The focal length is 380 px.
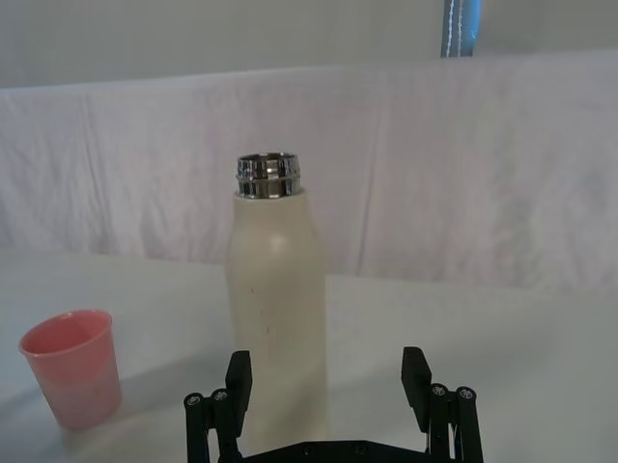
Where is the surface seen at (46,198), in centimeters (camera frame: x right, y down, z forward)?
(-55.9, -8.3, 79.3)

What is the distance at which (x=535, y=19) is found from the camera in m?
0.66

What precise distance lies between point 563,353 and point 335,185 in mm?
372

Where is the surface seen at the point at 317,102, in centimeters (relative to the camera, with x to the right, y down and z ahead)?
(0.7, -20.5, 57.6)

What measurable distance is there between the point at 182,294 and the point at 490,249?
46.6 centimetres

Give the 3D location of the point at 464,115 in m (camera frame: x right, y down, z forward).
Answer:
(0.213, -0.171, 0.529)

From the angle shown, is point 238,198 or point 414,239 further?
point 414,239

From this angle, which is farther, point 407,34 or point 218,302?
point 407,34

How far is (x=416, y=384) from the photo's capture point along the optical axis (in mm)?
156

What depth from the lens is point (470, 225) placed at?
575 mm

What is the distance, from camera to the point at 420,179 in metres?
0.57

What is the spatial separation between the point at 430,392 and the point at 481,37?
73.7 centimetres

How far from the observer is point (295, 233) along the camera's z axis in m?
0.23

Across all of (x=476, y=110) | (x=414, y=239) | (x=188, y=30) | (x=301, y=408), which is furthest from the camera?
(x=188, y=30)

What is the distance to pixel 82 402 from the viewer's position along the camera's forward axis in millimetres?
313

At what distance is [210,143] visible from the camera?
25.53 inches

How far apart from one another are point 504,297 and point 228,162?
474 mm

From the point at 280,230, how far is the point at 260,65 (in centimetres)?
71.9

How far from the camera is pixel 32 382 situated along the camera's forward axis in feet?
1.26

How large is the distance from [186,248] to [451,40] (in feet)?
2.06

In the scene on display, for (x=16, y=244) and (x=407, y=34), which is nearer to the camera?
(x=407, y=34)

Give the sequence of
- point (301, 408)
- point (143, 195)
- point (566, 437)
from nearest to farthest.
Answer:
point (301, 408), point (566, 437), point (143, 195)

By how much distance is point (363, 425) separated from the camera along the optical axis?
0.31m
